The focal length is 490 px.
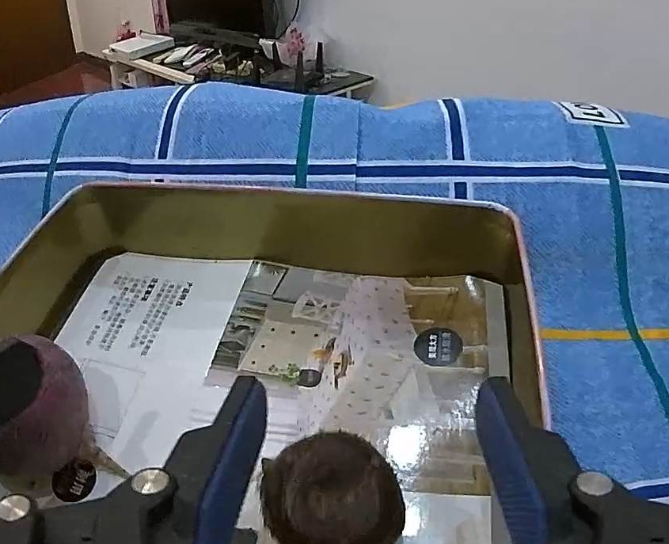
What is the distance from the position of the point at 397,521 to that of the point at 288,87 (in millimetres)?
1321

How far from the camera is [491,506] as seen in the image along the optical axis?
13.5cm

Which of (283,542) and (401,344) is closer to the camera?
(283,542)

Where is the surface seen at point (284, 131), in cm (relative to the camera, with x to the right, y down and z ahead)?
(-2.6, -7.1, 23.8)

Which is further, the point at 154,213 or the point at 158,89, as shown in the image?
the point at 158,89

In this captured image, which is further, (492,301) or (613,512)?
(492,301)

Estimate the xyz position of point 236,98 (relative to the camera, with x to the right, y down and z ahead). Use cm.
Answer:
(-5.5, -9.4, 25.0)

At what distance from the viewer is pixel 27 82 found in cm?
342.6

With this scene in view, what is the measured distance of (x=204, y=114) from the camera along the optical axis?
0.246m

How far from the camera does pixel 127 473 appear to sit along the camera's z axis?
0.149 metres

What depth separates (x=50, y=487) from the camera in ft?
0.465

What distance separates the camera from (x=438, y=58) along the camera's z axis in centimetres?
125.4

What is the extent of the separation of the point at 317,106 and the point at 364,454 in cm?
17.7

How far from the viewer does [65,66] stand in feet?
11.834

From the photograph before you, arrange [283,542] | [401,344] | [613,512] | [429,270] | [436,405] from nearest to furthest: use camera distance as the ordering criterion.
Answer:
1. [613,512]
2. [283,542]
3. [436,405]
4. [401,344]
5. [429,270]

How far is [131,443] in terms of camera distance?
0.158m

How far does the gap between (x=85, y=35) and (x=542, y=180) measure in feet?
14.280

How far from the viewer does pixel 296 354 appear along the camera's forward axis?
0.618 ft

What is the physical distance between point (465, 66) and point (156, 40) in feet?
4.843

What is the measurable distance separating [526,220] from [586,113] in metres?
0.077

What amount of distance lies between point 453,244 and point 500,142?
0.208ft

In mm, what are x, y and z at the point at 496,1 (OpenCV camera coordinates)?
(397, -680, 1034)

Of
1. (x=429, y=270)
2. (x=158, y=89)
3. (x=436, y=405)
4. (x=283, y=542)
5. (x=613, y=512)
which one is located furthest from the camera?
(x=158, y=89)
